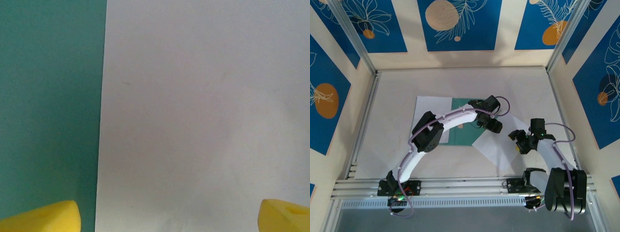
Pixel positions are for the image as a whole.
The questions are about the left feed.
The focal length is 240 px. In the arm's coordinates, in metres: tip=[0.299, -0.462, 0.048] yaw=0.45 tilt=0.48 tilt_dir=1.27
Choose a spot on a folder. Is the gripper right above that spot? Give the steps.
Folder: pixel (29, 98)
Spot straight below the gripper: (152, 191)
Offset right in the picture ≈ -0.048 m
Offset up in the picture ≈ 0.045 m
Picture right, in the arm's axes = (cos(yaw), sin(yaw)) = (cos(0.45), sin(0.45)) = (0.900, 0.435)
Picture up, in the arm's axes = (-sin(yaw), cos(yaw)) = (-0.435, 0.900)
Move = offset right × picture right + offset up × picture up = -0.048 × (0.900, 0.435) + 0.045 × (-0.435, 0.900) = (-0.063, 0.020) m
Target = tip + move = (0.299, -0.462) + (-0.063, 0.020) = (0.236, -0.442) m
Length of the move = √((-0.063)² + 0.020²) = 0.066 m
Lined up (within 0.02 m)? 0.066 ≥ 0.02, so no
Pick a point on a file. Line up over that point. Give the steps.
File: pixel (226, 111)
Spot straight below the gripper: (152, 191)
Offset right in the picture ≈ 0.039 m
Offset up in the picture ≈ 0.037 m
Picture right, in the arm's axes = (cos(yaw), sin(yaw)) = (cos(0.45), sin(0.45)) = (0.900, 0.435)
Picture up, in the arm's axes = (-sin(yaw), cos(yaw)) = (-0.435, 0.900)
Move = offset right × picture right + offset up × picture up = 0.039 × (0.900, 0.435) + 0.037 × (-0.435, 0.900) = (0.019, 0.050) m
Target = tip + move = (0.299, -0.462) + (0.019, 0.050) = (0.318, -0.412) m
Length of the move = √(0.019² + 0.050²) = 0.053 m
Already lined up (within 0.02 m)? 0.053 ≥ 0.02, so no
